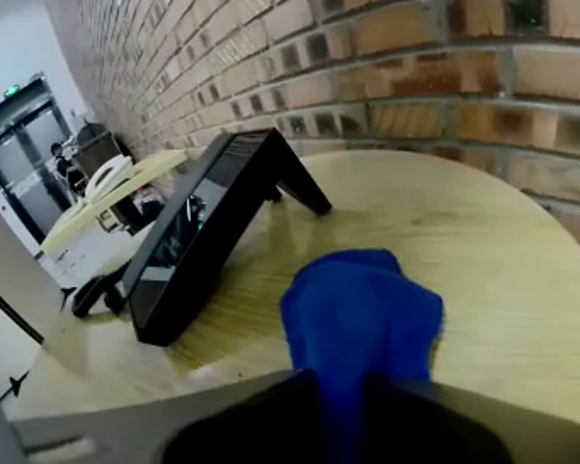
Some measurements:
> Looking at this photo, what's the depth of the surface at x=220, y=306?
(a) 20.9 cm
(b) 46.4 cm
(c) 31.2 cm
a
> depth check: the surface at x=575, y=303 beyond the surface at x=128, y=356?
(a) No
(b) Yes
a
> How far apart, point to point, are the surface at x=220, y=306 and the surface at x=232, y=364?
(a) 5.9 cm
(b) 3.8 cm
a
> Quick one: depth of the surface at x=402, y=51?
(a) 3.2 cm
(b) 6.5 cm
(c) 26.5 cm
(d) 13.2 cm
c
> How far into the scene is the surface at x=562, y=92, counting from the camera?
(a) 15.2 cm
(b) 8.6 cm
a
> Tell me the distance from the viewpoint to the surface at x=235, y=356.
(a) 16.4 cm
(b) 28.9 cm
a
